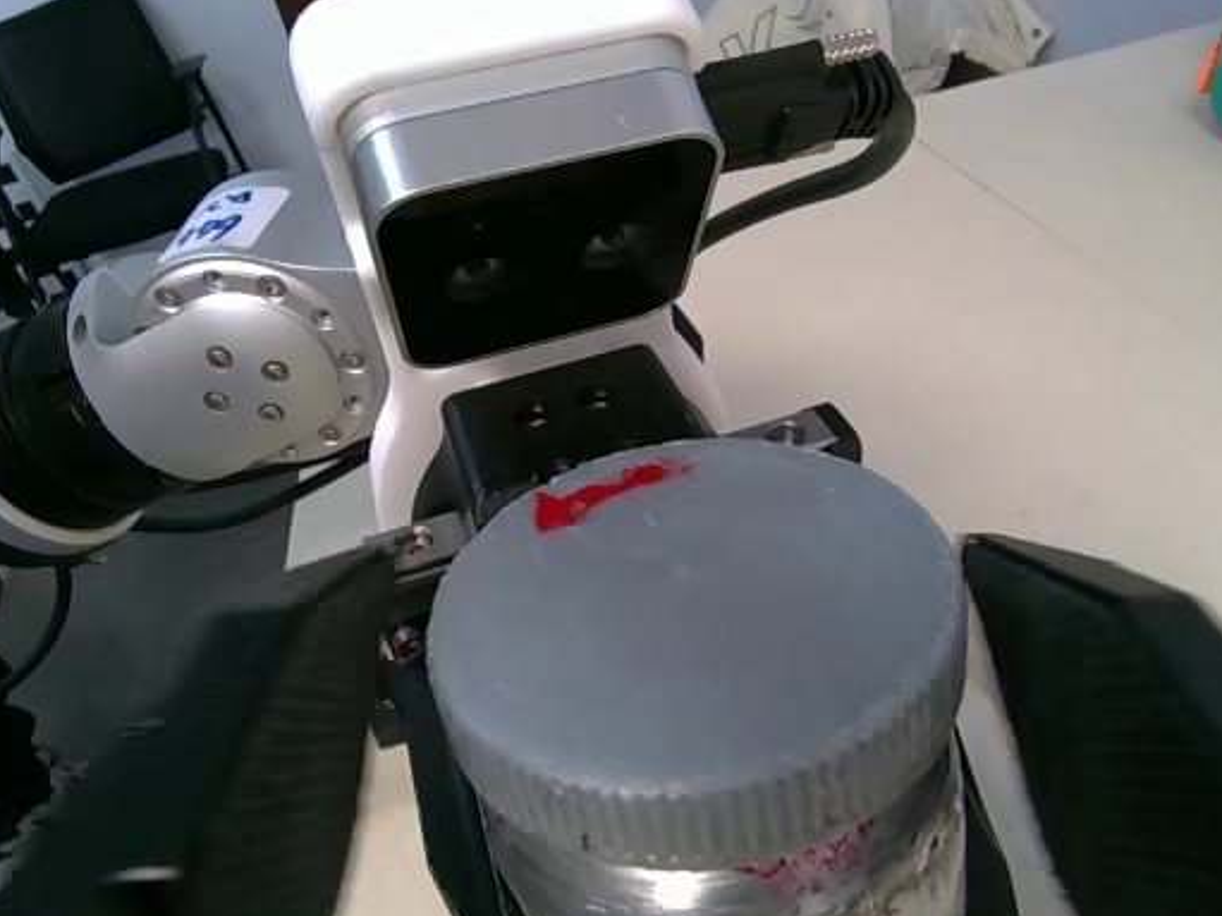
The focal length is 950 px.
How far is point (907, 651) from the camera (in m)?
0.08
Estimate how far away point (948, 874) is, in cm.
8.8
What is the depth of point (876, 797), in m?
0.07
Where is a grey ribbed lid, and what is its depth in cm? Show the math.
Location: (706, 673)
Edges: (429, 654), (962, 654)
Size in the image = 962 - 429 = 533 px
True size: about 4.6 cm
Depth = focal length * true size / size in the image = 950 * 4.6 / 533 = 8.2 cm
